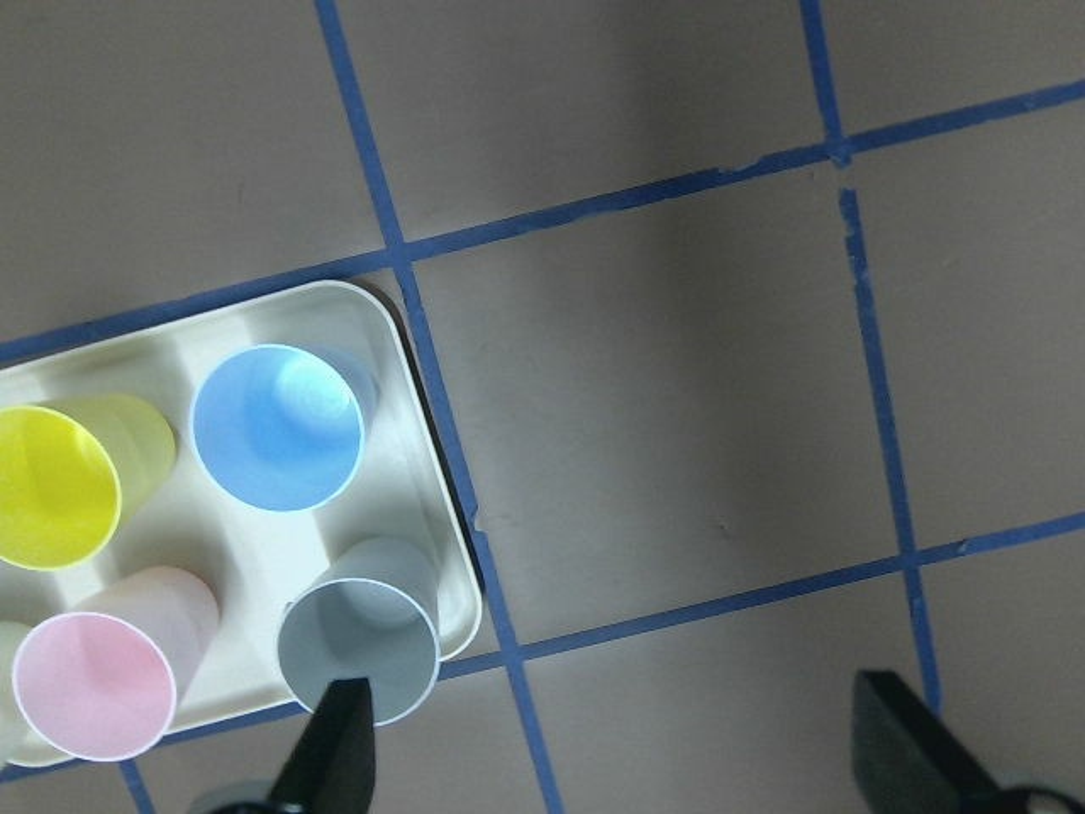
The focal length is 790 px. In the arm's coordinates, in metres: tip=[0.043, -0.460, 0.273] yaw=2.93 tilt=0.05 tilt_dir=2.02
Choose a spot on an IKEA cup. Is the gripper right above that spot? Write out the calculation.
IKEA cup: pixel (85, 458)
Spot straight below the gripper: (557, 436)
Gap right in the image ≈ -0.242 m
Gap up in the image ≈ 0.000 m
Image right, in the arm's axes = (cos(yaw), sin(yaw)) = (cos(2.93), sin(2.93)) = (-0.978, 0.210)
Image up, in the arm's axes = (-sin(yaw), cos(yaw)) = (-0.210, -0.978)
Move = gap right × image right + gap up × image up = -0.242 × (-0.978, 0.210) + 0.000 × (-0.210, -0.978) = (0.237, -0.051) m
Target = tip + move = (0.043, -0.460) + (0.237, -0.051) = (0.280, -0.511) m
Length of the move = √(0.237² + (-0.051)²) = 0.242 m
Lined up (within 0.02 m)? 0.242 ≥ 0.02, so no
